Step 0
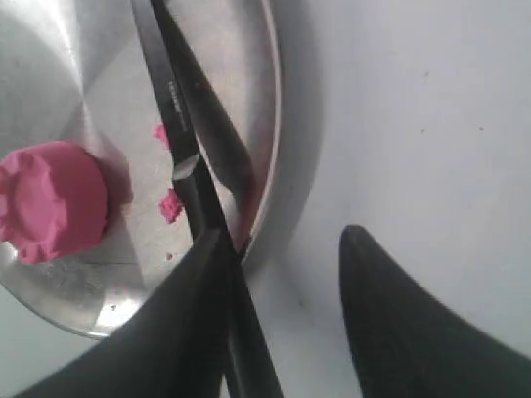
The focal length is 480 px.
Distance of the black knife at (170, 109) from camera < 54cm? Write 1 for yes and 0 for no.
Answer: 1
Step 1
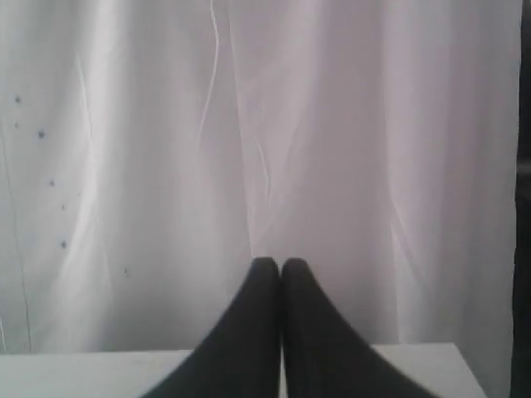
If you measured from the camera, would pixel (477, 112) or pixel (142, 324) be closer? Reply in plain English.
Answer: Pixel (477, 112) is in front.
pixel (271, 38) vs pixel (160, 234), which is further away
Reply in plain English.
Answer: I think pixel (160, 234).
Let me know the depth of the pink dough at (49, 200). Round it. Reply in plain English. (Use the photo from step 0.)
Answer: Roughly 25cm from the viewpoint.
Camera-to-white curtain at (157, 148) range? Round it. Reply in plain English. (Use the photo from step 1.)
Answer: 68cm from the camera.
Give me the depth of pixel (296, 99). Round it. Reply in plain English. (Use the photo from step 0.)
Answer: Looks like 21cm.
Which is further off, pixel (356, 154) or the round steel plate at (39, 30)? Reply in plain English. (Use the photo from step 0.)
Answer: The round steel plate at (39, 30) sits farther back.
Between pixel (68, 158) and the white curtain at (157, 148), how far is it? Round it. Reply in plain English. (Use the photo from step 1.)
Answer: Roughly 13cm in a straight line.
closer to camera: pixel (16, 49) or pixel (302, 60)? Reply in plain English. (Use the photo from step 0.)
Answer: That's pixel (302, 60).
